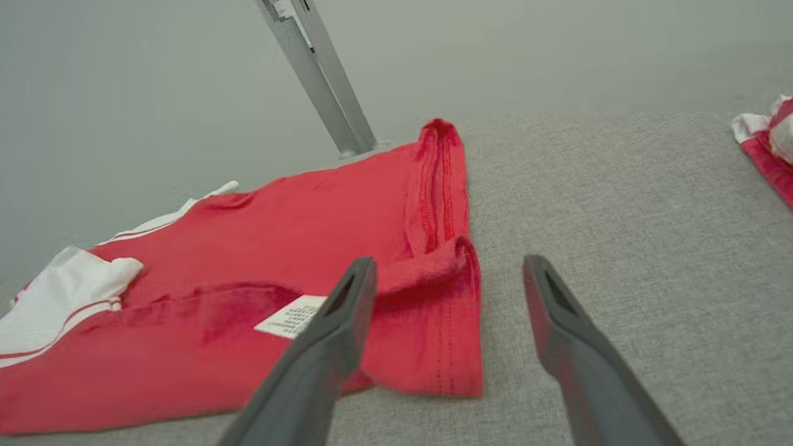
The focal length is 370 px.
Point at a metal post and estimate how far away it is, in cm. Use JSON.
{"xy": [316, 65], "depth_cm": 59.8}
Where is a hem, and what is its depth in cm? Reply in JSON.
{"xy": [443, 323], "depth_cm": 17.3}
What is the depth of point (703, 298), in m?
0.16
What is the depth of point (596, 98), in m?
0.32
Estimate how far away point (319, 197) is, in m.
0.32
